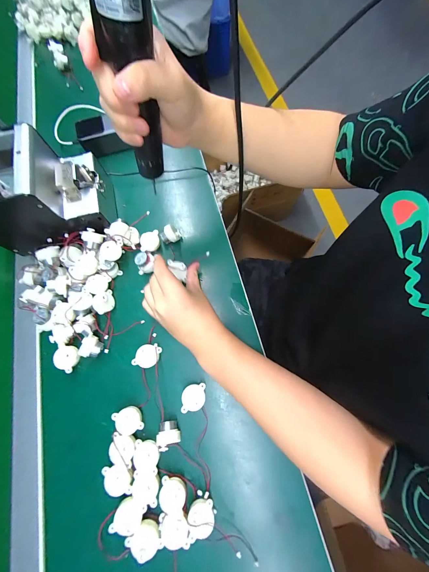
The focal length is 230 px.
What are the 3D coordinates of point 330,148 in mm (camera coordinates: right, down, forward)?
(166, -199, 312)

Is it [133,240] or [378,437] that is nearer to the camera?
[378,437]

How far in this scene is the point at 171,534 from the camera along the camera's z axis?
297 mm

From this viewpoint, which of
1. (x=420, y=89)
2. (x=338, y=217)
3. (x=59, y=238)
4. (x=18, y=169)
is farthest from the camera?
(x=338, y=217)

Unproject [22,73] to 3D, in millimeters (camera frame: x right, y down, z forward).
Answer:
(-563, -623, 619)

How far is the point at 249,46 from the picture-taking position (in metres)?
1.369

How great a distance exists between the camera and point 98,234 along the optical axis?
0.367m

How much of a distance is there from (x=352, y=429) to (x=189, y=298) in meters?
0.246

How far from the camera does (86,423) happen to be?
1.152 feet

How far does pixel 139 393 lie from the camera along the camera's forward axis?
36.0cm

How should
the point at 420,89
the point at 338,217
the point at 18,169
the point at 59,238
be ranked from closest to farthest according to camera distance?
1. the point at 420,89
2. the point at 18,169
3. the point at 59,238
4. the point at 338,217

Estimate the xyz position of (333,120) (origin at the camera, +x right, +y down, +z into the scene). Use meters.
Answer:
(0.167, -0.235, 0.304)

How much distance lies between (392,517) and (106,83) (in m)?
0.471

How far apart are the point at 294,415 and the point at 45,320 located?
378 mm

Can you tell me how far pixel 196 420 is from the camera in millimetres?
345

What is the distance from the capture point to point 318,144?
12.11 inches

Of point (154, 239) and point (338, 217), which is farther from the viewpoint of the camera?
point (338, 217)

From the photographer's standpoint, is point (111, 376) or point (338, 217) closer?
point (111, 376)

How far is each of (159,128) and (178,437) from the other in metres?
0.388

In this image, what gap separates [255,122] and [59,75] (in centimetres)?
58.2

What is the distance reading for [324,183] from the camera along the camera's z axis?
1.157ft

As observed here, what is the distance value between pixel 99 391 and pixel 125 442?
86 mm

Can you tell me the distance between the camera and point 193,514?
30.3cm
